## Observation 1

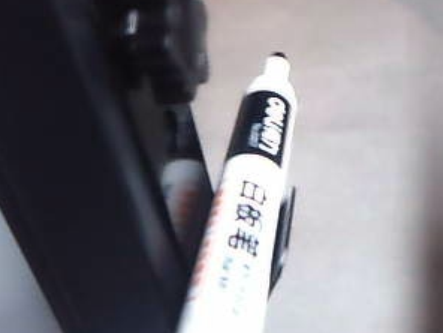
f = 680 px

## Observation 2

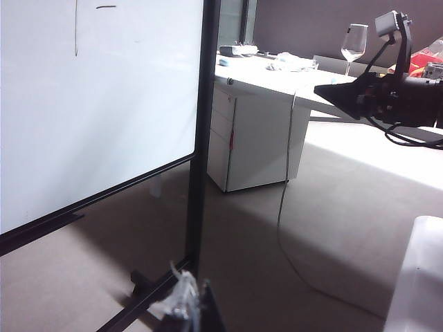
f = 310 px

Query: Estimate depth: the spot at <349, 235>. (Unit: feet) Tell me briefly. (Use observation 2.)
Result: Looks like 5ft.
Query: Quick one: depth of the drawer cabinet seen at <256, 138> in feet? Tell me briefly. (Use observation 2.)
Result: Looks like 6ft.
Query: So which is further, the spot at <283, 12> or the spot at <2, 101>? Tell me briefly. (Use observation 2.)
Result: My answer is the spot at <283, 12>.
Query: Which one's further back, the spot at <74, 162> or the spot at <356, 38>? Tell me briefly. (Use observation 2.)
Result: The more distant is the spot at <356, 38>.
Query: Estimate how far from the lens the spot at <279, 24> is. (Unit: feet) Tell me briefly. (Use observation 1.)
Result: Maybe 7ft.
